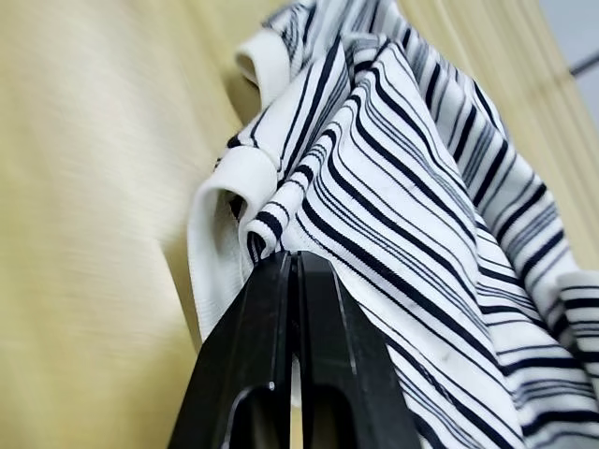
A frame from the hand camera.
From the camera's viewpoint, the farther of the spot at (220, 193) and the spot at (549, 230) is the spot at (549, 230).
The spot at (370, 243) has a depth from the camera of 119 millimeters.
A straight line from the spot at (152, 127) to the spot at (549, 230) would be 211 millimeters long.
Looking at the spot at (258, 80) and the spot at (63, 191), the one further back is the spot at (258, 80).
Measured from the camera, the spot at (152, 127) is 118 millimeters away.
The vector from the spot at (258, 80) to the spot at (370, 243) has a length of 83 millimeters.
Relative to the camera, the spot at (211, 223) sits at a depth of 90 millimeters.
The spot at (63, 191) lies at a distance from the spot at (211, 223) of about 54 millimeters.
